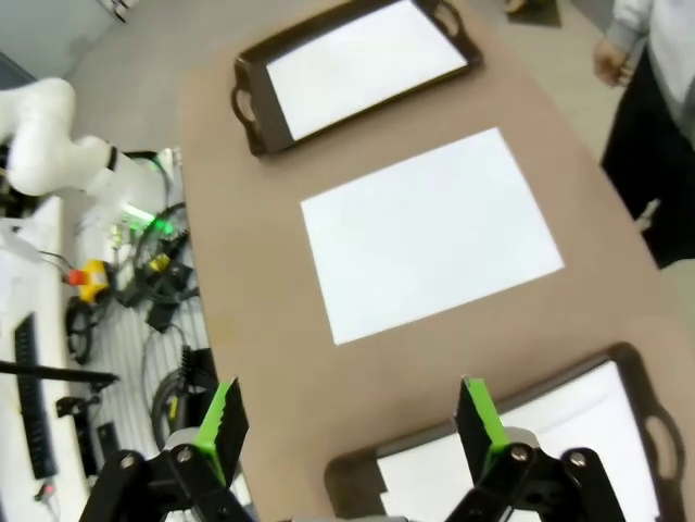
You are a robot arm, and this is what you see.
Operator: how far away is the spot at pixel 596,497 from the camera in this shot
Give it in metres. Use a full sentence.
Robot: The spot at pixel 596,497 lies at roughly 0.070 metres from the camera.
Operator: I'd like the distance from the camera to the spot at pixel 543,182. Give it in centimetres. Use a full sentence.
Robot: The depth of the spot at pixel 543,182 is 45.5 centimetres.
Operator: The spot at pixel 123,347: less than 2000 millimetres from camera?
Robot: Yes.
